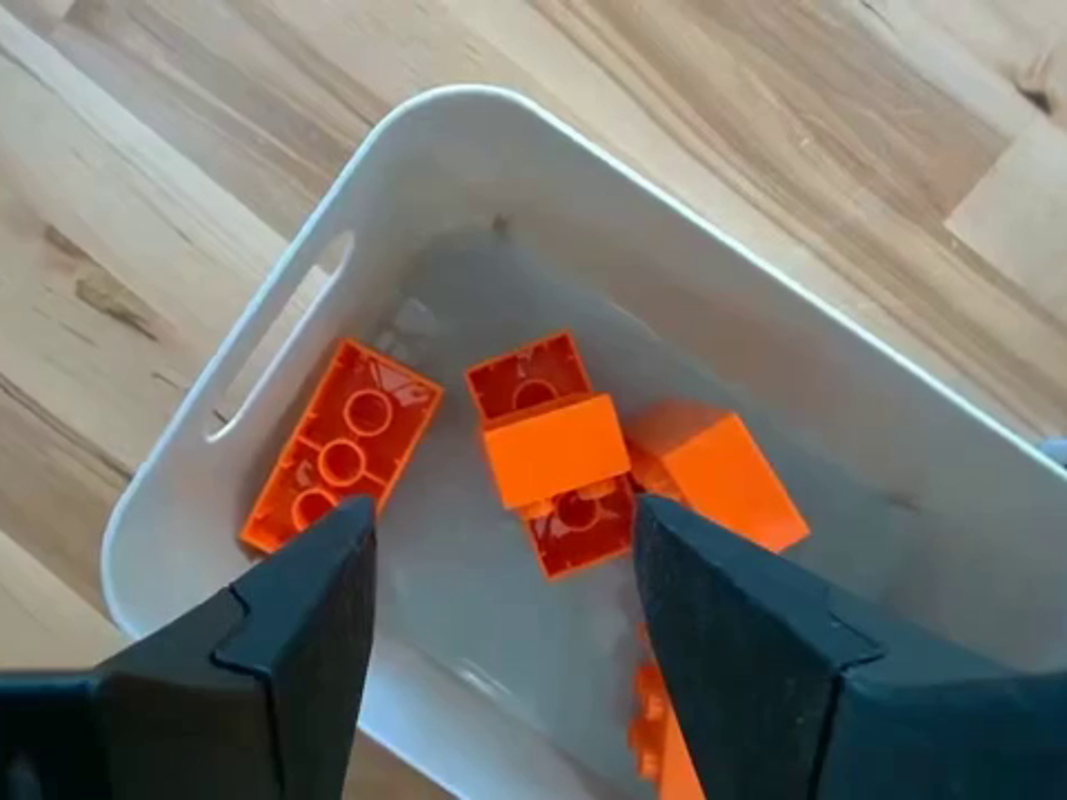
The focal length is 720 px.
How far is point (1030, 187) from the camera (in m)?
0.219
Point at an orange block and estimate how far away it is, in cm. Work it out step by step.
Location: (345, 456)
Endpoints: (291, 437), (389, 490)
Size in pixels = sqrt((389 - 291)^2 + (490 - 437)^2) = 111 px
Real size ≈ 3.1 cm
Distance from the camera = focal length * real size / size in pixels = 720 * 3.1 / 111 = 20.1 cm
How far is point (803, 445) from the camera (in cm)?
22.0
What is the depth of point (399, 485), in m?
0.228
